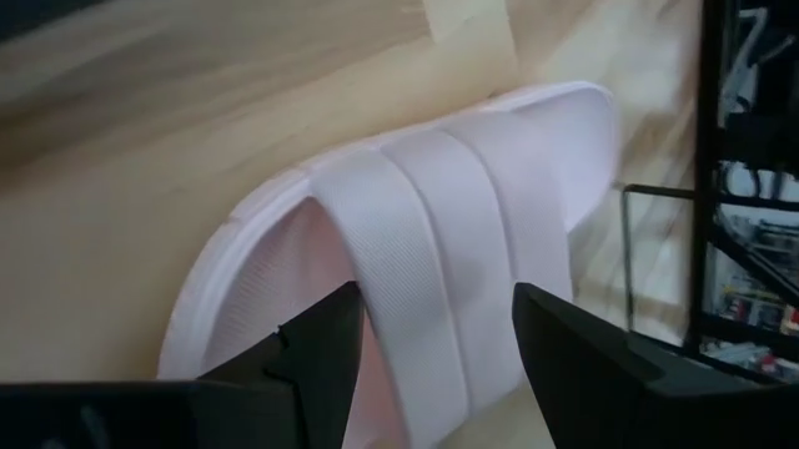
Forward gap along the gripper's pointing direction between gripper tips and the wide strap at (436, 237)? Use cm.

0.8 cm

